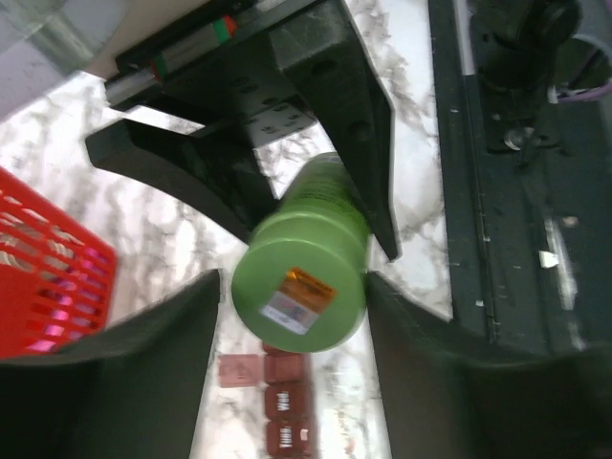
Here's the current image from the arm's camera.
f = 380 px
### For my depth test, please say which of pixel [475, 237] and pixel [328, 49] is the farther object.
Pixel [475, 237], it's more distant.

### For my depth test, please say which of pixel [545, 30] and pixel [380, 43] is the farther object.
Pixel [380, 43], it's more distant.

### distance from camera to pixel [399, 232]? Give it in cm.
Roughly 38.7 centimeters.

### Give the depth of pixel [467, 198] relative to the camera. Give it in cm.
38.5 centimeters, roughly.

